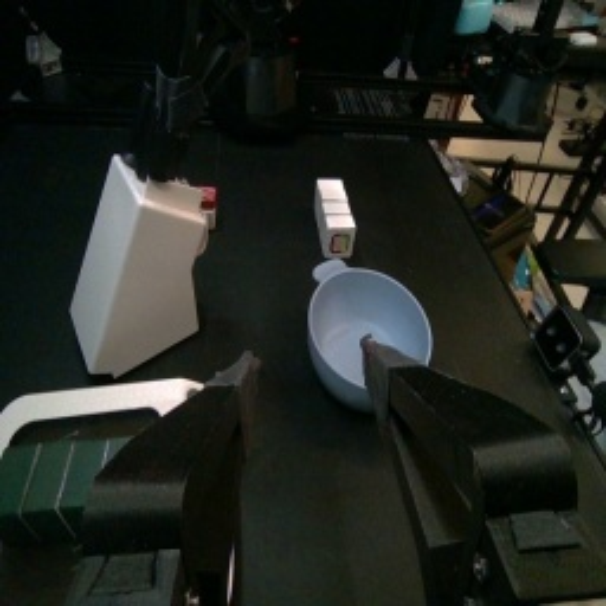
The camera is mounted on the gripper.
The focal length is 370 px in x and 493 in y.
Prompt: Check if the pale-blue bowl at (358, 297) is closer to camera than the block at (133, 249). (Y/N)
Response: N

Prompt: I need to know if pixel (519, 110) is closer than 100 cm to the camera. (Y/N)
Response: Y

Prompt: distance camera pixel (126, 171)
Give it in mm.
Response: 320

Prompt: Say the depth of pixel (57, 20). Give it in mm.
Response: 709

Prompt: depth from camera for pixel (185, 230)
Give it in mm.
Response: 339

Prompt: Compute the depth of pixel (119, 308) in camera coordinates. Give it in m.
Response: 0.336

